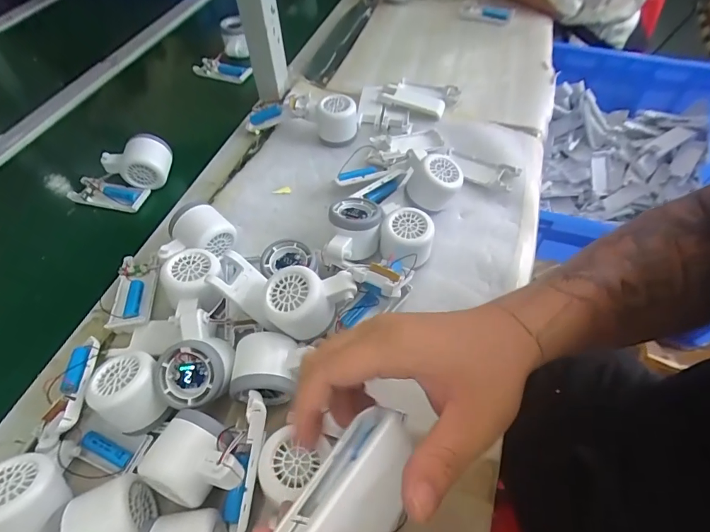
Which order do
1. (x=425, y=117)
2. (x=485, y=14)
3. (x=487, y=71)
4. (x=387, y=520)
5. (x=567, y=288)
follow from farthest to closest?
1. (x=485, y=14)
2. (x=487, y=71)
3. (x=425, y=117)
4. (x=567, y=288)
5. (x=387, y=520)

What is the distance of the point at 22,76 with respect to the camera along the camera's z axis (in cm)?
92.4

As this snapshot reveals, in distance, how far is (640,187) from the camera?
2.616ft

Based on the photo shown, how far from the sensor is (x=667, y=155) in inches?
32.12

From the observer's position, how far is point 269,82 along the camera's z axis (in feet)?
2.147

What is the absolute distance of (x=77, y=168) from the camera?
1.157m

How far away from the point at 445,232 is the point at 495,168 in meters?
0.129

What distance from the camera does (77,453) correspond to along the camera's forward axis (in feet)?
1.149

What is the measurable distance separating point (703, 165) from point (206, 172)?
901 millimetres

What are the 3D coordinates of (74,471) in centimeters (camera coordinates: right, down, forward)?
(-23.9, 17.5, 34.6)

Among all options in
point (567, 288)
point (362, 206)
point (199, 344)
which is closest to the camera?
point (567, 288)

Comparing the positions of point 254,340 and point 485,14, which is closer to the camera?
point 254,340

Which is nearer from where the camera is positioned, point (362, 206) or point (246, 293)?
point (246, 293)

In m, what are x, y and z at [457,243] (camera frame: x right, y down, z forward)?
(0.124, -0.027, 0.491)

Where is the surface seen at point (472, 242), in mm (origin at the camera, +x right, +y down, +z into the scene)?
(143, -29, 493)

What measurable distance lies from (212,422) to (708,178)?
0.943 metres

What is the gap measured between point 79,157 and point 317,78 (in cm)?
81.1

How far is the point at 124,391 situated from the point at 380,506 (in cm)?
24.7

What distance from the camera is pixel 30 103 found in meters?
0.939

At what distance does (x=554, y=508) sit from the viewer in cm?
37.1

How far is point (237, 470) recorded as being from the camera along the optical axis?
301mm

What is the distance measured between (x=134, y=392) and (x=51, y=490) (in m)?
0.086
